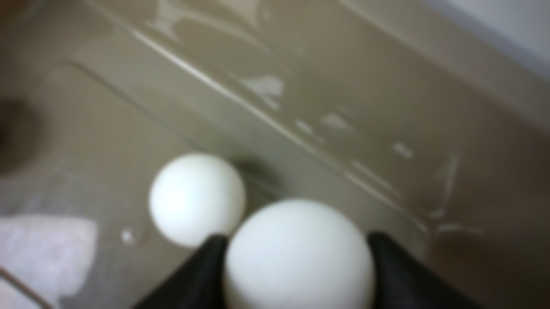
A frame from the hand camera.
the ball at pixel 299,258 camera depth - 92 mm
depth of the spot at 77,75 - 196 mm
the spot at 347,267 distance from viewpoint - 93 mm
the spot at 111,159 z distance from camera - 189 mm
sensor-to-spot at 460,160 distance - 140 mm
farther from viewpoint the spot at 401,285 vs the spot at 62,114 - The spot at 62,114
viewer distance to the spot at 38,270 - 177 mm
